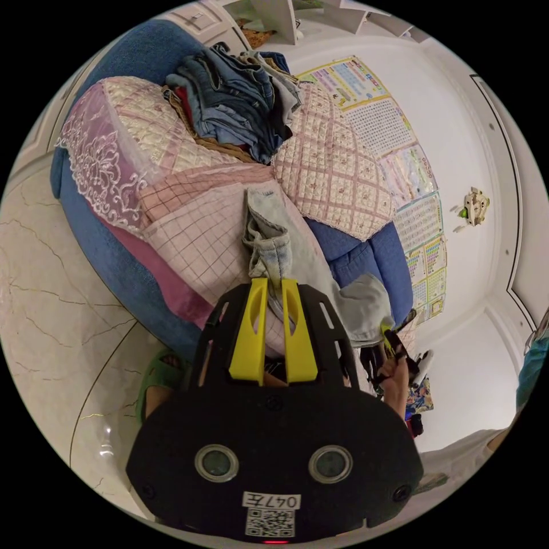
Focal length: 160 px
Need the camera-distance difference: point [210, 142] minus point [150, 247].
Answer:
~7.0 inches
What's the z-distance of point [340, 148] from the camera?
Answer:
~32.4 inches
which one is more distant point [227, 247] or point [418, 278]
Answer:
Point [418, 278]
Point [175, 194] further away than point [187, 326]?
Answer:
No
